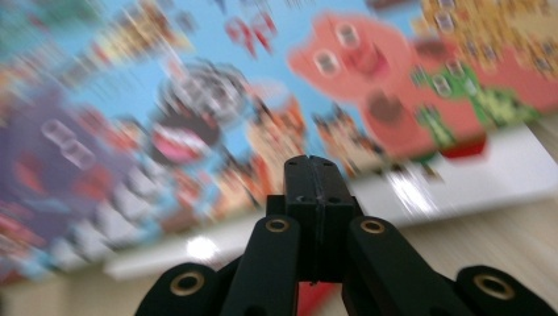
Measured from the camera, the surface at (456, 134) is 11cm away.
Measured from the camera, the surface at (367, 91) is 13cm away.
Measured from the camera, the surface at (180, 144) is 13cm away.
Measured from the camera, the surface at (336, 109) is 13cm away.
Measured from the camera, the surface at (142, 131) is 14cm away.
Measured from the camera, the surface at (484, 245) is 12cm away.
